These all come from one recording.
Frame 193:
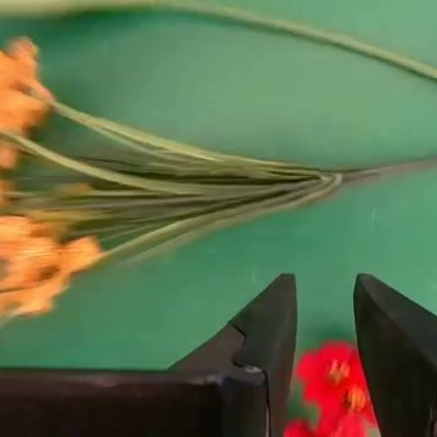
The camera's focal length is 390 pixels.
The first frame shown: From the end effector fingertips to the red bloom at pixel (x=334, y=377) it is 4.0 inches.
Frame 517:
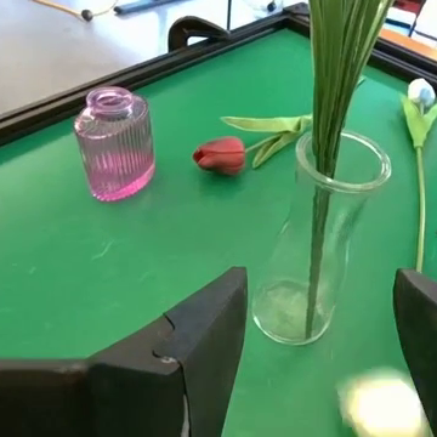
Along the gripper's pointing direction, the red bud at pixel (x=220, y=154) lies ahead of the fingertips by 10.2 inches.
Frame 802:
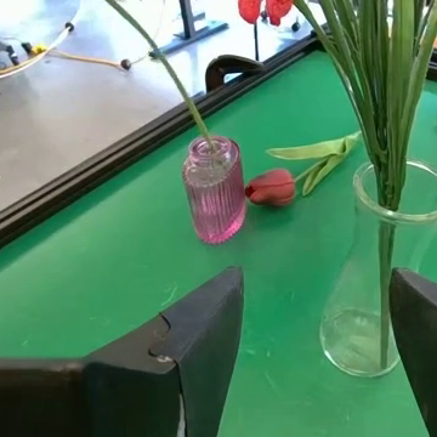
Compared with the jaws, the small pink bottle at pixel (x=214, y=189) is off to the left.
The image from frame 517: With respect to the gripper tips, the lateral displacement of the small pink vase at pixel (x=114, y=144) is 5.3 inches left.
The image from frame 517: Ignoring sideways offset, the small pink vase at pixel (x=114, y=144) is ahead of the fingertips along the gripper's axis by 8.0 inches.
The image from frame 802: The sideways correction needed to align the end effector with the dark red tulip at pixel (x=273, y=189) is 0.6 inches left.
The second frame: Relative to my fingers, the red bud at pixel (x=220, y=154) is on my left.
